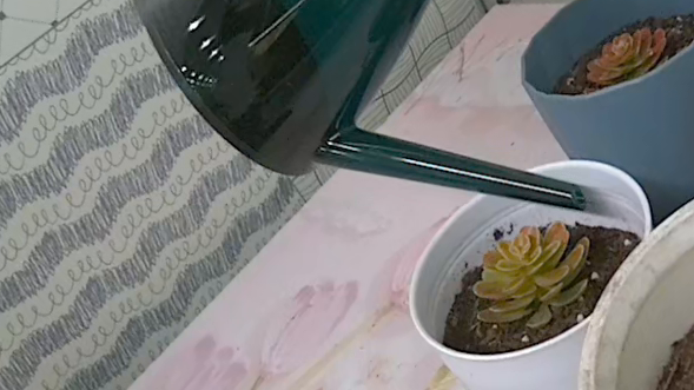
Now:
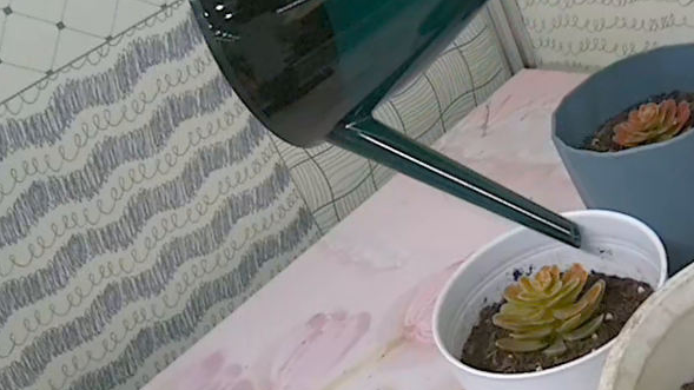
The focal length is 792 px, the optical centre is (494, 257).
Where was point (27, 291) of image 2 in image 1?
[6, 295]
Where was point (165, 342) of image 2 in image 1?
[156, 329]
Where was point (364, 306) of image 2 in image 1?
[351, 275]
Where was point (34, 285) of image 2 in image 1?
[12, 288]
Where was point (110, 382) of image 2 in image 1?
[104, 376]
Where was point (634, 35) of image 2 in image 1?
out of view
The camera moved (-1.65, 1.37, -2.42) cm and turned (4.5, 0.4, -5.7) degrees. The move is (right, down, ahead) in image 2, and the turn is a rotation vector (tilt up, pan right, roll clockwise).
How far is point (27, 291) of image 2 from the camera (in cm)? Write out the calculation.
Same point in image 1: (6, 295)
Lens distortion: small
Corrected for the turn = (6, 295) rotated by (-4.5, -0.4, 5.7) degrees = (-8, 308)
Disparity in x = -8 − 27 = -35 px
Pixels from centre = -8 − 494 = -502 px
Depth = (focal length × move right − pixels from centre × move ahead) ÷ disparity = (792 × (-1.65) − (-502) × (-2.42)) ÷ (-35) = (-1306.8 − 1214.84) ÷ (-35) = -2521.64 ÷ (-35) = 72.0 cm
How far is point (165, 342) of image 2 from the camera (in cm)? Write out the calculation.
Same point in image 1: (156, 329)
Lens distortion: small
Corrected for the turn = (156, 329) rotated by (-4.5, -0.4, 5.7) degrees = (138, 358)
Disparity in x = 138 − 165 = -27 px
Pixels from centre = 138 − 494 = -356 px
Depth = (focal length × move right − pixels from centre × move ahead) ÷ disparity = (792 × (-1.65) − (-356) × (-2.42)) ÷ (-27) = (-1306.8 − 861.52) ÷ (-27) = -2168.32 ÷ (-27) = 80.3 cm
